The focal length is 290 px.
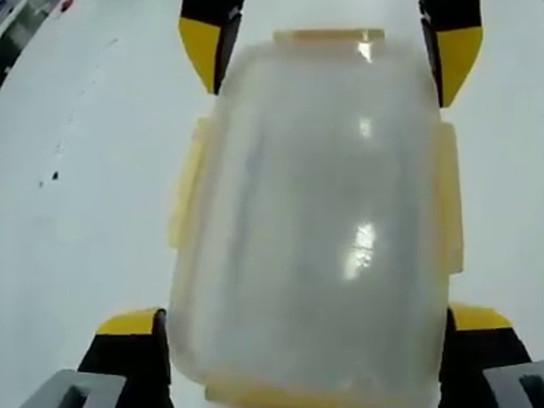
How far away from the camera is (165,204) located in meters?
0.213

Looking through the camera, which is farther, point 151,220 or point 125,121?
point 125,121

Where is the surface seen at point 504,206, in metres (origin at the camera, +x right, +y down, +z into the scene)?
(0.152, 0.006, 0.147)

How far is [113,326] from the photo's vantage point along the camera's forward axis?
3.37 inches

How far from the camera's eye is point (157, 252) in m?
0.203

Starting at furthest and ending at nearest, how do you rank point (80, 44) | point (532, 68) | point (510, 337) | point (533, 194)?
point (80, 44) → point (532, 68) → point (533, 194) → point (510, 337)

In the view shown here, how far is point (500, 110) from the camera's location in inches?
6.49

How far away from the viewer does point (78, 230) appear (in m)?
0.233

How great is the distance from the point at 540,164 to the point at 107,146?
14.89 inches

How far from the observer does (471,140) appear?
0.545ft

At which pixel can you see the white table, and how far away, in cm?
[62, 188], 25.7 cm

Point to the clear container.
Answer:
(316, 224)

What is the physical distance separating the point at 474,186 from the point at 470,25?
4.50 inches

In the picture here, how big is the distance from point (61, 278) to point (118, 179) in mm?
119

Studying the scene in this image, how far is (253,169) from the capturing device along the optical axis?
168mm

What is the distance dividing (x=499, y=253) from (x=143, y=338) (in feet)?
0.634

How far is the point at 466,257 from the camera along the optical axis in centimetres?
14.7

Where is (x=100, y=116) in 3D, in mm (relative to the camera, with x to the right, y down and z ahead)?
(-193, -91, 274)

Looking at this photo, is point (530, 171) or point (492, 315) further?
point (530, 171)
